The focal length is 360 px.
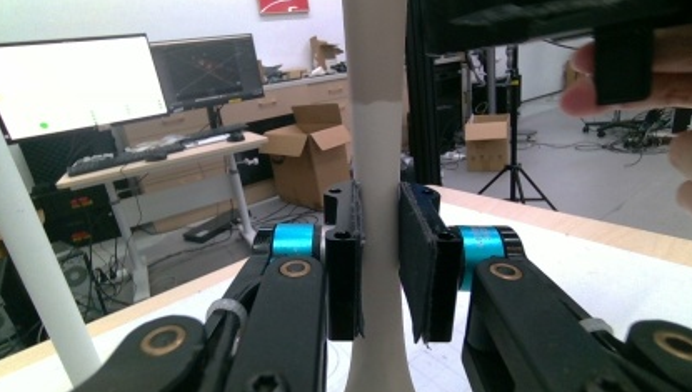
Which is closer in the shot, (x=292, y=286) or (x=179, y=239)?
(x=292, y=286)

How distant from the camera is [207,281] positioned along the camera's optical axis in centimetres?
47.9

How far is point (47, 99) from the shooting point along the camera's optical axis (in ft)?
4.530

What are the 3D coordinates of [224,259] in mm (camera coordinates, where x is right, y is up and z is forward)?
(-650, -339, 1921)

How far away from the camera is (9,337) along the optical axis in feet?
4.016

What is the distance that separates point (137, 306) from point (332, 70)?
2836 millimetres

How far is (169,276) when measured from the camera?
1.818 metres

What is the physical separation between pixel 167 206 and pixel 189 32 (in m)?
1.406

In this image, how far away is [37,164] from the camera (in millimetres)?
2325

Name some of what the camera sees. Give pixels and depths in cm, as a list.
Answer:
- pale handle (374, 147): 8.8 cm

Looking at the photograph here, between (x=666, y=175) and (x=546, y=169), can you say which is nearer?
(x=666, y=175)

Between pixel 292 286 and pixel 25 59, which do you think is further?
pixel 25 59

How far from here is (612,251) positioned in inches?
16.23

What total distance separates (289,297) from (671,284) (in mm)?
437

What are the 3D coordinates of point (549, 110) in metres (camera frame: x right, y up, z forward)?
(2.432, 1.018, 4.312)

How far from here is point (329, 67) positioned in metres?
3.044

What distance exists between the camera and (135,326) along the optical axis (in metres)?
0.398

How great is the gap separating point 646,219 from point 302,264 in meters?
2.152
